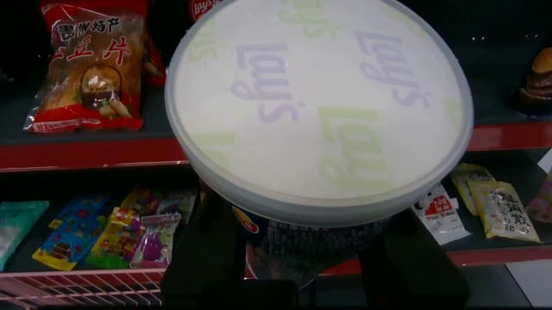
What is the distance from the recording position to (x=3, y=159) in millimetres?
413

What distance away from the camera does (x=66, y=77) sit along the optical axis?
16.89 inches

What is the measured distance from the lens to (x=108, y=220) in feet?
2.565

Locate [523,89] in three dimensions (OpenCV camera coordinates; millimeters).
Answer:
(388, -109, 446)

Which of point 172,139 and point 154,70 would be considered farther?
point 154,70

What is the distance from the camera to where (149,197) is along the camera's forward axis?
816mm

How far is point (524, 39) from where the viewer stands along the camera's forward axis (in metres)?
0.649

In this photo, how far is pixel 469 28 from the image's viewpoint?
2.073 feet

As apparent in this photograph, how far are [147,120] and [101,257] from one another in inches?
18.02

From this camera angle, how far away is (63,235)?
73.7 cm

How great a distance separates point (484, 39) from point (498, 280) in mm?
900

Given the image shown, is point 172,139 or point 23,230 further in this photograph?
point 23,230

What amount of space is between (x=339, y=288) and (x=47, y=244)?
89.4 centimetres

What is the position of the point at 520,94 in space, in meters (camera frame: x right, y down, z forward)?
(0.389, -0.104, 0.451)

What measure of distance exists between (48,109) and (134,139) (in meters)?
0.154

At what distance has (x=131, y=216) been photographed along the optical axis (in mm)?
765

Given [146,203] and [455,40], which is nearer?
[455,40]

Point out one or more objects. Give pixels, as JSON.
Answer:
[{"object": "white-lidded can", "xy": [319, 120]}]
